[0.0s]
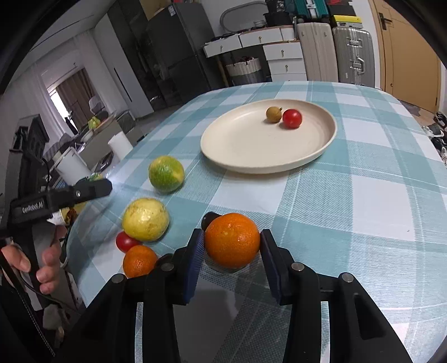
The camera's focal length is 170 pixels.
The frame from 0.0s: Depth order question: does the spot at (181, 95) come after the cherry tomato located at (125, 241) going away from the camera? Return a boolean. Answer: true
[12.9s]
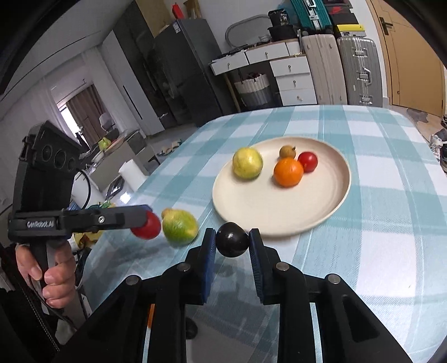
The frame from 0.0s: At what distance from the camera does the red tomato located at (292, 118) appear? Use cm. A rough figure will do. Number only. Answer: 26
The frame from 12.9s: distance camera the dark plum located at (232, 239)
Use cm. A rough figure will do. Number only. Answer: 12
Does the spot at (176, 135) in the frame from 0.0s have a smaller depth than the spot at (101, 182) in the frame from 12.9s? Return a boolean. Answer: true
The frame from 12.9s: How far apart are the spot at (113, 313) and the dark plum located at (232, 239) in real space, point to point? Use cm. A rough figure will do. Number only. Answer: 9
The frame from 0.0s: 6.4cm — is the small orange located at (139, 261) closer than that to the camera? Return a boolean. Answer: false
